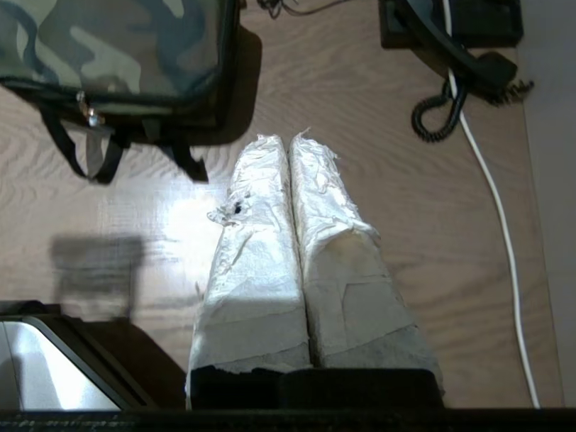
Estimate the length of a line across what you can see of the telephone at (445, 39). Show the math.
Physical span ~ 20.7 cm
Edge pixels: (385, 48), (521, 29)
Span in pixels = sqrt((521 - 385)**2 + (48 - 29)**2) = 137 px
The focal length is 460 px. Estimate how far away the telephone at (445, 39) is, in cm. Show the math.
Depth = focal length * physical span / span in pixels = 460 * 20.7 / 137 = 69.5 cm
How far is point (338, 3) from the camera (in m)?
0.745
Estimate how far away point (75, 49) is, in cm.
55.6
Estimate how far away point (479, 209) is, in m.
0.665
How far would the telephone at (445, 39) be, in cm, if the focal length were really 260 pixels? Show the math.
Depth = focal length * physical span / span in pixels = 260 * 20.7 / 137 = 39.3 cm
